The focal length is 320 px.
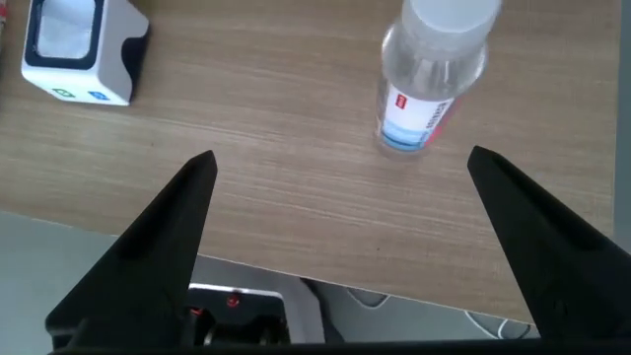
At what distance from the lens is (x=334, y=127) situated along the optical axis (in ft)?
1.161

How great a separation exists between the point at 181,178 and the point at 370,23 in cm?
34.5

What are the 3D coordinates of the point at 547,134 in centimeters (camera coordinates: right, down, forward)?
(23.9, -4.3, 32.9)

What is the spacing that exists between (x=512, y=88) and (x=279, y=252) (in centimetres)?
30.2

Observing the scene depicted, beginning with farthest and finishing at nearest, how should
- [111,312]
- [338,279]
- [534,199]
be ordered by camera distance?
[338,279] > [534,199] > [111,312]

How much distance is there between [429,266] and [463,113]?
0.539 ft

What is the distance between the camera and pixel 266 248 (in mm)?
336

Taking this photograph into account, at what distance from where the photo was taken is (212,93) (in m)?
0.378

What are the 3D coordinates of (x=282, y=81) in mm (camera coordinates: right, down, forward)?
(-38, -110, 372)

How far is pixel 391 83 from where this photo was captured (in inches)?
7.75

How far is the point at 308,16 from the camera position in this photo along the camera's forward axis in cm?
38.8

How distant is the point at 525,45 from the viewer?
0.349 metres

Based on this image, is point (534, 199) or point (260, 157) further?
point (260, 157)

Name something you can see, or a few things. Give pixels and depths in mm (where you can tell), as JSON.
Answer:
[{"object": "white barcode scanner", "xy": [74, 54], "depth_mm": 339}, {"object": "clear water bottle", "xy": [435, 79]}]

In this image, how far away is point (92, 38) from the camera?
336mm

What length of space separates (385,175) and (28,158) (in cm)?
42.9

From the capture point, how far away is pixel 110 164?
14.69 inches
